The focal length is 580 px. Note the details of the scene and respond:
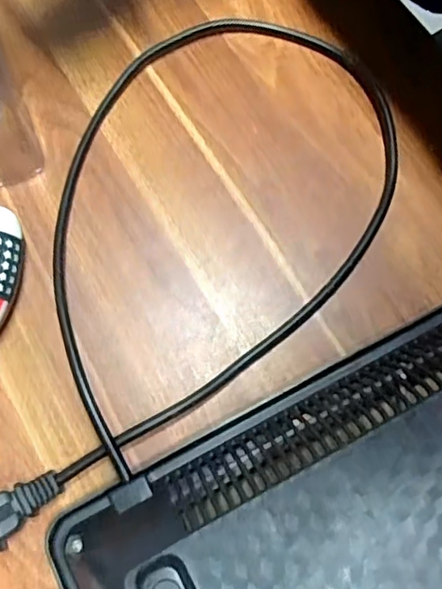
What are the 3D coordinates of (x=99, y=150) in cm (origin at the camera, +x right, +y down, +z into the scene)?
(-7.5, -8.9, 35.2)

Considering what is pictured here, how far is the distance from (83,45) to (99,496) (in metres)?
0.283

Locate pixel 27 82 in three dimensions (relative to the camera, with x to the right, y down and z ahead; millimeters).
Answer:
(-122, -134, 360)

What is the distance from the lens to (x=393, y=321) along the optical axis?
32.4cm

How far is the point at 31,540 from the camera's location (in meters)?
0.285

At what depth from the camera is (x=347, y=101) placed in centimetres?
36.7

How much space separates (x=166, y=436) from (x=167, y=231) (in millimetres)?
116

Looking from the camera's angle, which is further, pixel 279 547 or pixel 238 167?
pixel 238 167

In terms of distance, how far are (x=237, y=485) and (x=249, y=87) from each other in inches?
9.62

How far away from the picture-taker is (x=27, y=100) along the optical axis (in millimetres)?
357

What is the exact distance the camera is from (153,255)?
33.4 cm

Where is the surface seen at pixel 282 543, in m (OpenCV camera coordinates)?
(0.025, 0.102, 0.242)

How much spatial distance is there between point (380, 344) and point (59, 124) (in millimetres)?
231

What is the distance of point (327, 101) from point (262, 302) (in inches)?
5.51

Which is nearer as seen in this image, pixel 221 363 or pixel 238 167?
pixel 221 363

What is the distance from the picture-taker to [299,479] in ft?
0.826

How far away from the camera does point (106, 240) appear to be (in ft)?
1.104

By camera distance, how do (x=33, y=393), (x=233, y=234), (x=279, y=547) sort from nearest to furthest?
1. (x=279, y=547)
2. (x=33, y=393)
3. (x=233, y=234)

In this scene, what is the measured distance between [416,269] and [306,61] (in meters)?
0.154

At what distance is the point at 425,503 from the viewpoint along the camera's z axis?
0.820ft

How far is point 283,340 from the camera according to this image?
320mm

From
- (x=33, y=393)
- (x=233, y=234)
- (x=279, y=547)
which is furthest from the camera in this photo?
(x=233, y=234)

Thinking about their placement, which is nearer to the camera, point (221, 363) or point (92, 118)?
point (221, 363)
